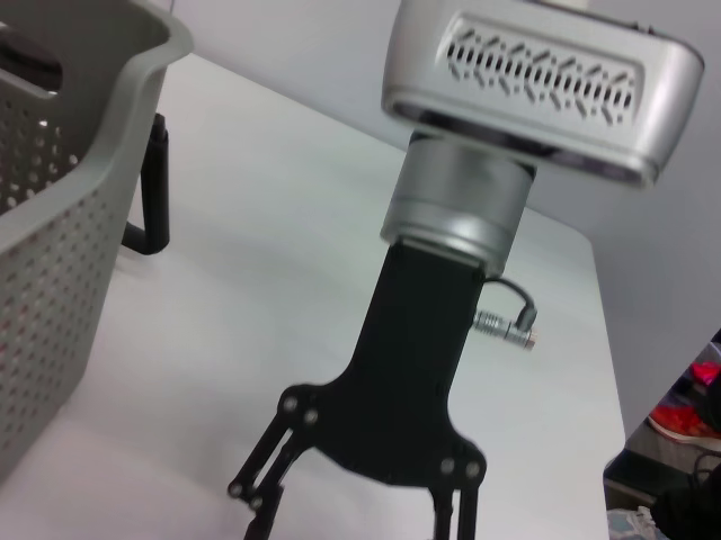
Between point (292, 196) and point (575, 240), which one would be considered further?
point (575, 240)

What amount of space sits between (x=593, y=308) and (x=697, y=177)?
22.6 centimetres

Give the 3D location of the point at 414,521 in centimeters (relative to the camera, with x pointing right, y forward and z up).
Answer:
(3.3, 37.0, -13.3)

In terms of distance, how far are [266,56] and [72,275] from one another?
61.7 centimetres

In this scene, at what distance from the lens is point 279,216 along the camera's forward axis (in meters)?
0.584

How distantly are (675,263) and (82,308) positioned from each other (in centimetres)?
70.3

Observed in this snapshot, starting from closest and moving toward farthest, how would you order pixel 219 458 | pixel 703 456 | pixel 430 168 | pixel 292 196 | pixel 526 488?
pixel 430 168, pixel 219 458, pixel 526 488, pixel 292 196, pixel 703 456

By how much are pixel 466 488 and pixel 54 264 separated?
0.177m

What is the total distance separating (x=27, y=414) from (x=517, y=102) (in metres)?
0.231

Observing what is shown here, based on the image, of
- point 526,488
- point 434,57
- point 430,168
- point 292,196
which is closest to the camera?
point 434,57

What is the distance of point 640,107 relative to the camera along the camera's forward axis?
8.54 inches

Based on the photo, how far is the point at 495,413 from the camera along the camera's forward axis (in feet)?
1.552

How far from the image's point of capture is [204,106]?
71.5 cm

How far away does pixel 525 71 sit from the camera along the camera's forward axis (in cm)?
22.2

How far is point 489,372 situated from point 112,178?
12.93 inches

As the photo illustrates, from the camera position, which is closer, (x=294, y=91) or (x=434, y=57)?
(x=434, y=57)

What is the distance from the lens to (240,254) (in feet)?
1.693

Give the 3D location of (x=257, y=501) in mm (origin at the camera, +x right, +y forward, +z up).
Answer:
(-39, 285, -94)

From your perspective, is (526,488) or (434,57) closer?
(434,57)

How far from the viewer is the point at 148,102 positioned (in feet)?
0.862

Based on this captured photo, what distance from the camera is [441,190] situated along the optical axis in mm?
264

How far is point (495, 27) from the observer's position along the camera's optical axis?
0.223 meters

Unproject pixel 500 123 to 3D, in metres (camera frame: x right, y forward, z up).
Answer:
(0.049, 0.227, 0.050)
